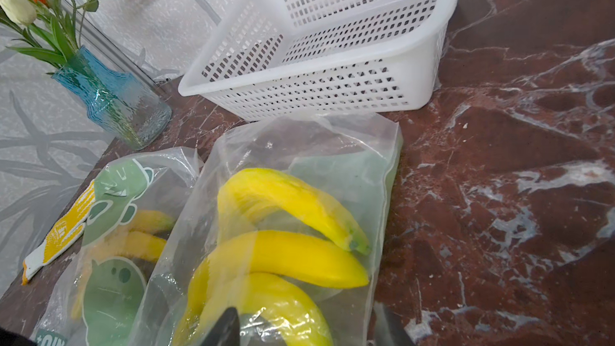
With the camera unmoved, the horizontal direction the bag at (142, 186) must move in to be centred is right.
Best lateral move for the gripper to line up with the white slotted basket at (332, 36): right.
The yellow banana at (259, 191) is offset from the white slotted basket at (332, 36), in the camera's directions, by 8.5 cm left, 21.1 cm down and 19.3 cm back.
